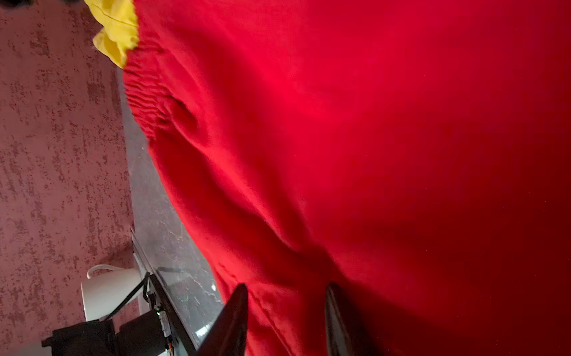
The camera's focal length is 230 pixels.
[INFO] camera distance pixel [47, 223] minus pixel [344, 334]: 0.41 m
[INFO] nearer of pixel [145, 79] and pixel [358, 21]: pixel [358, 21]
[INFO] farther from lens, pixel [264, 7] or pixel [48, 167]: pixel [48, 167]
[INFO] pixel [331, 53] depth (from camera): 0.07 m
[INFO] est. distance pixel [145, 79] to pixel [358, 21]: 0.13 m
